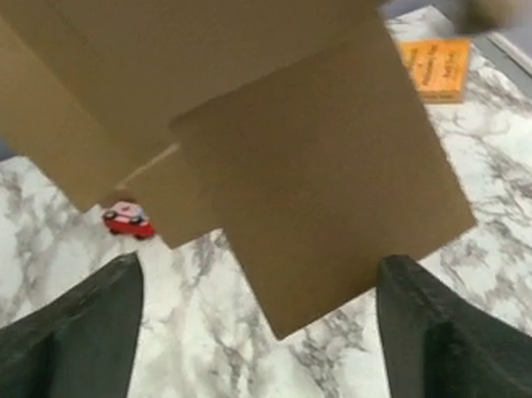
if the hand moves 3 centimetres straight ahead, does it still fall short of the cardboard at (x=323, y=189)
no
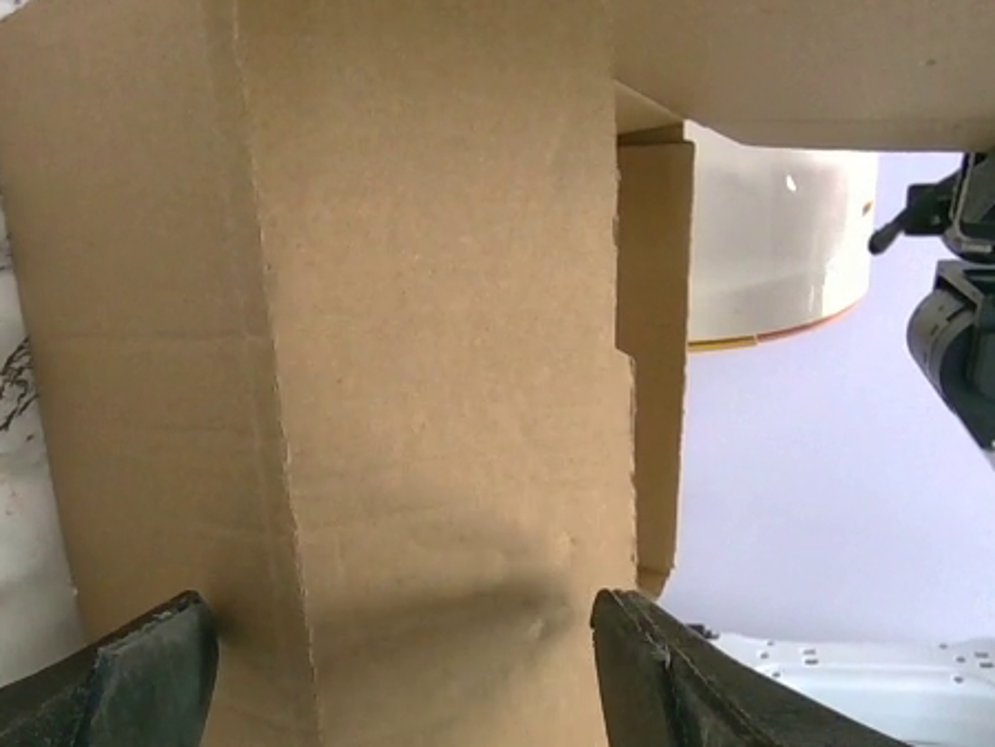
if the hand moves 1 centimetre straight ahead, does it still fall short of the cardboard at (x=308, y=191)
yes
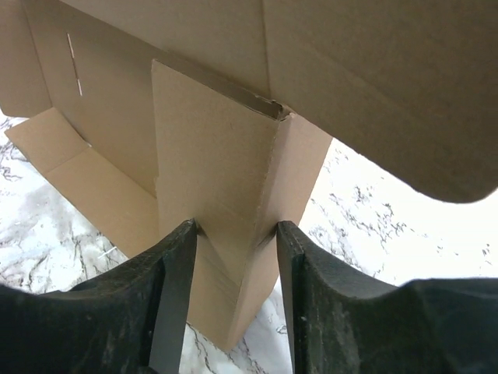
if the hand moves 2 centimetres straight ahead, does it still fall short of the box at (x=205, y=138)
no
